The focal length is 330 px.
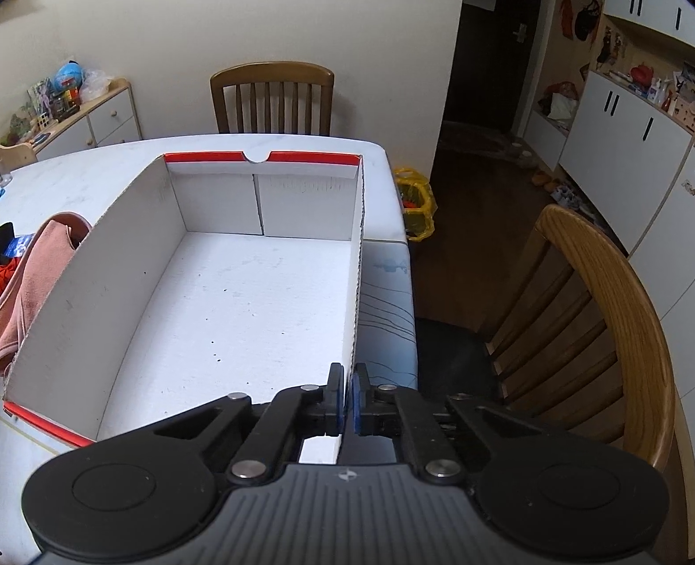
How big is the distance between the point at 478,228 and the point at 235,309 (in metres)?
1.590

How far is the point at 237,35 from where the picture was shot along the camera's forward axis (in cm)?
91.5

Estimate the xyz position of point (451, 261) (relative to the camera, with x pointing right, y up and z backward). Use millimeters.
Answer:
(469, 98, -1451)

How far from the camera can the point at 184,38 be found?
892mm

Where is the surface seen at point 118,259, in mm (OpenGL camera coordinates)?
(-206, 23, -246)

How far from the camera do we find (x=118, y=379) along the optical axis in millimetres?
235

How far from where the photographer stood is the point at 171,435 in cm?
6.6

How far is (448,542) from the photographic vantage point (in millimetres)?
36

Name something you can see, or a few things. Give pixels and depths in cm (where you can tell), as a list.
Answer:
- wooden chair (588,320): 120.1 cm
- sideboard (88,120): 80.2 cm
- pink garment (31,279)

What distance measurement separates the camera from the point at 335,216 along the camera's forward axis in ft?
1.121

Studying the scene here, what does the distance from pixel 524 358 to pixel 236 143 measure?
667 mm

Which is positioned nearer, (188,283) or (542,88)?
(188,283)

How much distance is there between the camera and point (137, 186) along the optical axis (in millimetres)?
264

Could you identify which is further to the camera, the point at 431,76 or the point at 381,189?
the point at 431,76

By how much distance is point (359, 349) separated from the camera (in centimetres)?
27.8

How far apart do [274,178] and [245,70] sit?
3.121 feet

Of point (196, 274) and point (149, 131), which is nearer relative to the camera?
point (196, 274)

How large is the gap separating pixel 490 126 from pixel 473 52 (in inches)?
28.52
